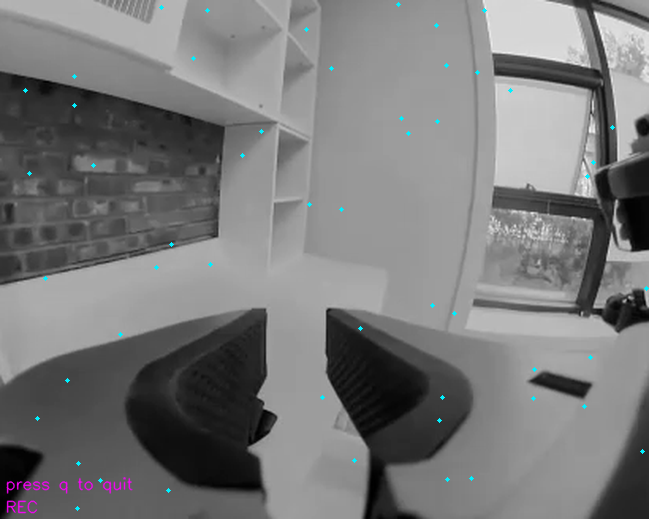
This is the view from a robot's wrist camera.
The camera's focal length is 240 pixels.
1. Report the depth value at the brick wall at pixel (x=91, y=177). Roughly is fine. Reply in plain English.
Measured from the camera, the brick wall at pixel (x=91, y=177) is 0.41 meters away.
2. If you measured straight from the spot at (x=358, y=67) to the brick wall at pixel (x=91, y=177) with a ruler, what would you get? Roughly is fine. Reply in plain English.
The real-world distance between the spot at (x=358, y=67) and the brick wall at pixel (x=91, y=177) is approximately 1.29 meters.
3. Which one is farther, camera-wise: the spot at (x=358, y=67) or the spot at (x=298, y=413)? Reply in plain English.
Seen from the camera, of the spot at (x=358, y=67) and the spot at (x=298, y=413) the further one is the spot at (x=358, y=67).
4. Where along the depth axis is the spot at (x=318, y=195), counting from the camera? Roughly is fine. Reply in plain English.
The camera is separated from the spot at (x=318, y=195) by 1.25 meters.
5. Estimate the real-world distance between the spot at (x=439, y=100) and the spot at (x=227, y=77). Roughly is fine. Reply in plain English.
The real-world distance between the spot at (x=439, y=100) and the spot at (x=227, y=77) is approximately 0.99 meters.
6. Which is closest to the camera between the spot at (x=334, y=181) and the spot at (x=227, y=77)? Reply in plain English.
Comparing how far the spot at (x=334, y=181) and the spot at (x=227, y=77) are from the camera, the nearer is the spot at (x=227, y=77).
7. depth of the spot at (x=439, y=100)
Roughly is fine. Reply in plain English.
The camera sees the spot at (x=439, y=100) at a depth of 0.95 meters.
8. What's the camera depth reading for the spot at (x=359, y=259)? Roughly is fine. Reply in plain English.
Seen from the camera, the spot at (x=359, y=259) lies at a depth of 1.29 meters.
